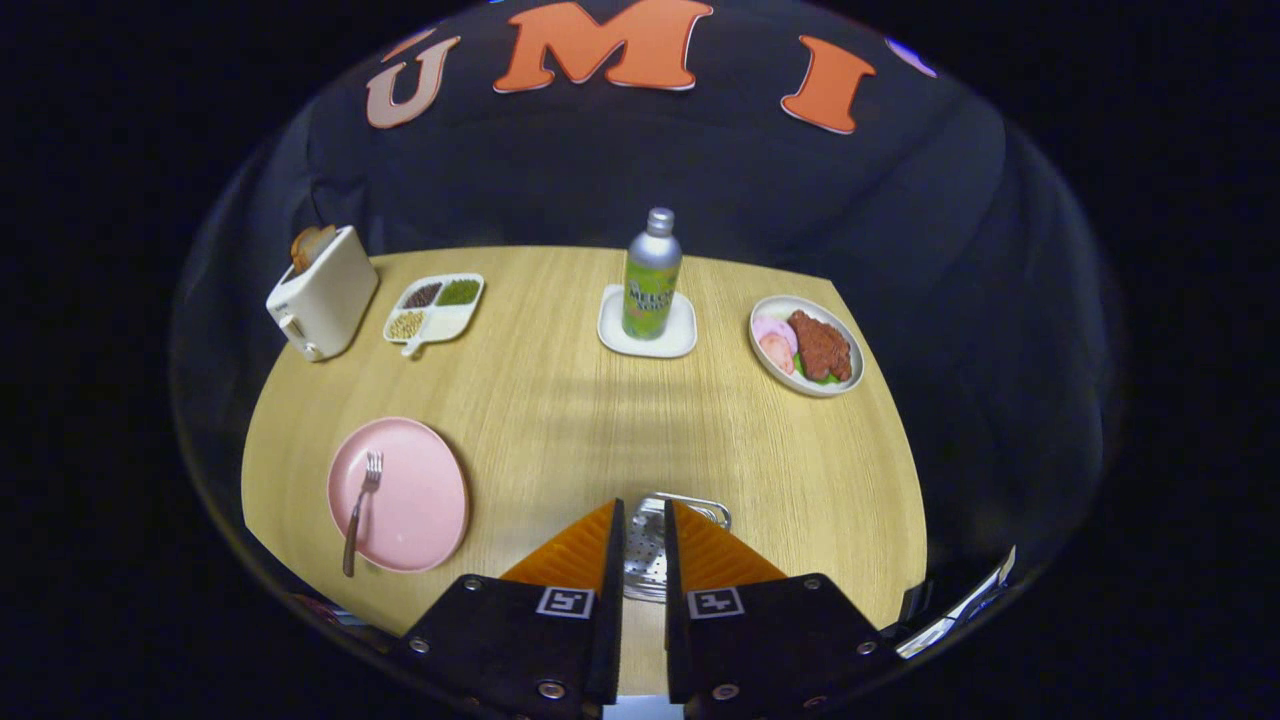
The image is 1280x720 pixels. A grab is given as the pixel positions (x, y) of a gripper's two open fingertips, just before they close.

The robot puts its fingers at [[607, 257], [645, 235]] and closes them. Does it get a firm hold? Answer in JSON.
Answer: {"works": false, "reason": "finger_hits_object"}

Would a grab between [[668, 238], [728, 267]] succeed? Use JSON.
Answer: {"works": false, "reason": "finger_hits_object"}

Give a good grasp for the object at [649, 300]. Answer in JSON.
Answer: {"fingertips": [[632, 236], [683, 241]]}

